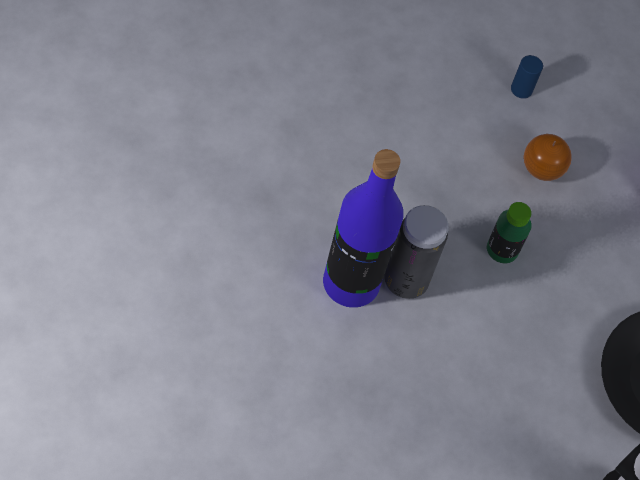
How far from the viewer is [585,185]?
6.817ft

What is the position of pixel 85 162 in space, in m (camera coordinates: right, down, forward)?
(-0.314, -0.104, 2.001)

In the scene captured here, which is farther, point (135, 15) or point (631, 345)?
point (135, 15)

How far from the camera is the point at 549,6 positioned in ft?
7.303

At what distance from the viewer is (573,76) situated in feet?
7.112

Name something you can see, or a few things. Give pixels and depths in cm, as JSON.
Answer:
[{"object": "jar", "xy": [416, 251], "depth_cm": 184.3}]

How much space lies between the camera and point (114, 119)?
2039mm

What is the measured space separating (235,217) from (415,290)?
0.855 feet

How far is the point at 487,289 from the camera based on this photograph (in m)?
1.979

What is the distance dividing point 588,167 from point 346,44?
0.387m

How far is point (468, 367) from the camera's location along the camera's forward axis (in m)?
1.920

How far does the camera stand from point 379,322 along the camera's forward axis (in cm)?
193.6

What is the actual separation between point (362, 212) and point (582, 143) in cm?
48.5

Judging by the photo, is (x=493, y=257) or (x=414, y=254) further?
(x=493, y=257)

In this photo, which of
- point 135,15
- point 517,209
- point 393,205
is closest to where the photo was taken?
point 393,205

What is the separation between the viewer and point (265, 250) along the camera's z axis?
196.8 centimetres

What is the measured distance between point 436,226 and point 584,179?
33.8 centimetres

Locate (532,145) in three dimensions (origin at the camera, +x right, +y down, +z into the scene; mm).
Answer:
(290, -129, 2040)
